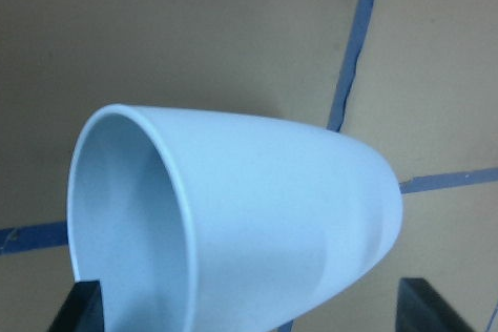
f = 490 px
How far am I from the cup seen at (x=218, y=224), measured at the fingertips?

5.0 cm

